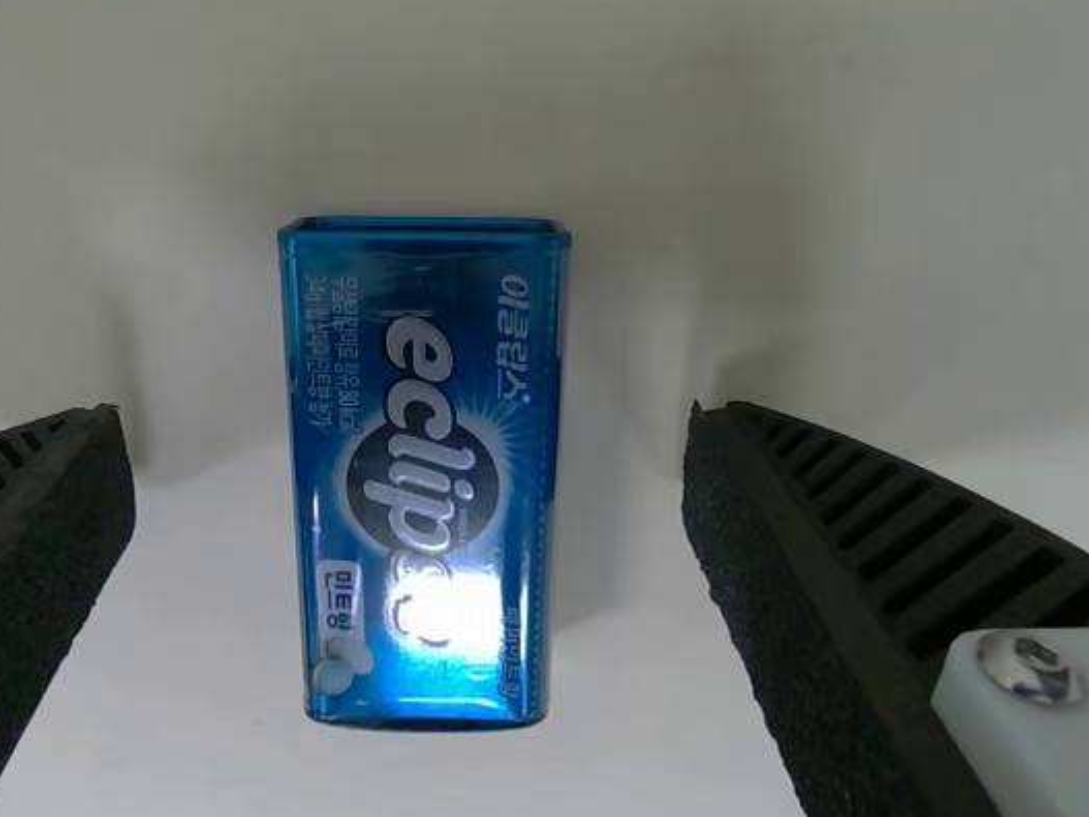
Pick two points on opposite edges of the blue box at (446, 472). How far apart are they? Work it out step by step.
Real size ≈ 3.7 cm
Opposite edges: (294, 472), (554, 472)
Size in the image = 554 - 294 = 260 px
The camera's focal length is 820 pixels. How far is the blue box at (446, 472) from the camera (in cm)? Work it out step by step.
Distance from the camera = focal length · real size / size in the image = 820 · 3.7 / 260 = 11.7 cm
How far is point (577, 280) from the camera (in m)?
0.125
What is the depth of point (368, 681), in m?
0.124
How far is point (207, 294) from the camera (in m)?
0.127
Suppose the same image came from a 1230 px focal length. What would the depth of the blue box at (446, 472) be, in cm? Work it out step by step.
Distance from the camera = focal length · real size / size in the image = 1230 · 3.7 / 260 = 17.5 cm
